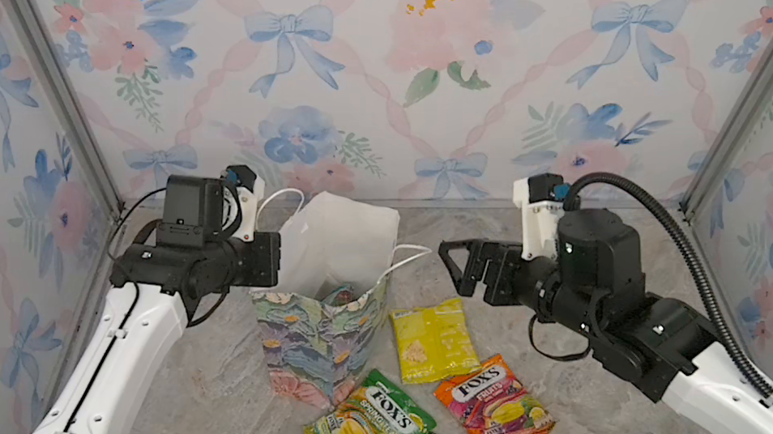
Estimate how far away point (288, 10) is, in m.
0.96
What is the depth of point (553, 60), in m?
1.03
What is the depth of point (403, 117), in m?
1.12
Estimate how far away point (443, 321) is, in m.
1.02
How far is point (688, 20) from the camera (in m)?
0.97
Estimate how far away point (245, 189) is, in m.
0.73
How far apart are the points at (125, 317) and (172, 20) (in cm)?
64.0
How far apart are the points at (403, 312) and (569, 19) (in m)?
0.55
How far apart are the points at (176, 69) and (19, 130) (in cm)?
26.7
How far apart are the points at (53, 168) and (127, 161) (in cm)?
15.7
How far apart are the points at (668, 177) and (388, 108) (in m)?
0.59
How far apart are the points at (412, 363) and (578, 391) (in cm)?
27.1
